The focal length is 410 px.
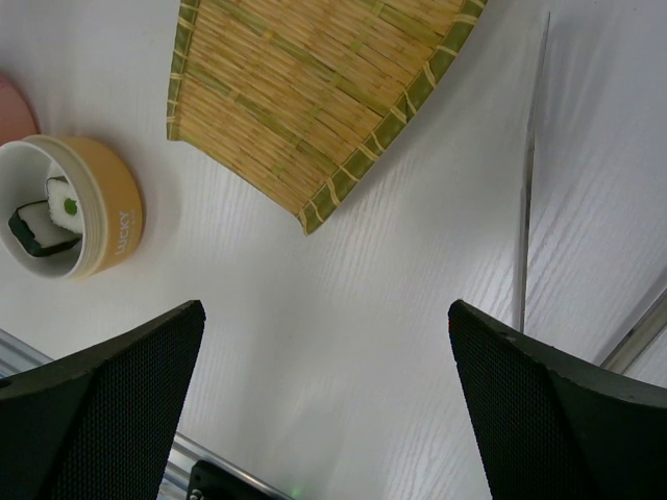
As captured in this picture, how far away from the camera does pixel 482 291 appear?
262 mm

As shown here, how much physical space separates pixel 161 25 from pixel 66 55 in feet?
0.327

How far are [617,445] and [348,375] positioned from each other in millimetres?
264

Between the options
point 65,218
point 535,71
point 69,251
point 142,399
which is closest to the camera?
point 142,399

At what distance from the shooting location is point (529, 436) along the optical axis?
3.51 inches

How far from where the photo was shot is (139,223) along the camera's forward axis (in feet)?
1.099

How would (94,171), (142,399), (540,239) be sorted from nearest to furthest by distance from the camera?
(142,399), (540,239), (94,171)

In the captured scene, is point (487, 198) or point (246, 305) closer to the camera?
point (487, 198)

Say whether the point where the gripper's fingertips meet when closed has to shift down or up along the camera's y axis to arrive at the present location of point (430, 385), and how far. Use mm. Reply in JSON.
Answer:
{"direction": "down", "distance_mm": 75}

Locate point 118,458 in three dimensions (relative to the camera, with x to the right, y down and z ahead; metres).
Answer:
(-0.048, 0.046, 0.091)

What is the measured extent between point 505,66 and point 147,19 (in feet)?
0.821

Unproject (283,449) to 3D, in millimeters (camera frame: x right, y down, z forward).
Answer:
(-44, 174, 361)

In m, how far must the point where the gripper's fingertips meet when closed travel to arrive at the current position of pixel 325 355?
0.179

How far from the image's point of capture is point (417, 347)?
0.289 m

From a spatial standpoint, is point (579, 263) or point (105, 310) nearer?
point (579, 263)

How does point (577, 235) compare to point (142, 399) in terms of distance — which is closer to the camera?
point (142, 399)

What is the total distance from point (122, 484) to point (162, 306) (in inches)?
11.50

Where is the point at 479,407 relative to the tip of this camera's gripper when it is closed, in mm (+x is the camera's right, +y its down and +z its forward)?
(47, 25, -30)

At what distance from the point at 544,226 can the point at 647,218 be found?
0.051 m

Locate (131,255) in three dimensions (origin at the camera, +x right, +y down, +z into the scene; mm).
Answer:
(-179, 2, 361)

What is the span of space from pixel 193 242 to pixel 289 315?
0.326 ft

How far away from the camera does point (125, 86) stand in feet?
1.036

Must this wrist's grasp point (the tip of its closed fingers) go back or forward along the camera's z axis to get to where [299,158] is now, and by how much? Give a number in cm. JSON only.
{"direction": "forward", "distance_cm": 10.6}

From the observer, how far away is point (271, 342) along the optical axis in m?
0.333

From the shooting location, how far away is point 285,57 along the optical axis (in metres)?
0.253

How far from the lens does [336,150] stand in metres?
0.244

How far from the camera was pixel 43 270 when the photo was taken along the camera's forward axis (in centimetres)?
32.5
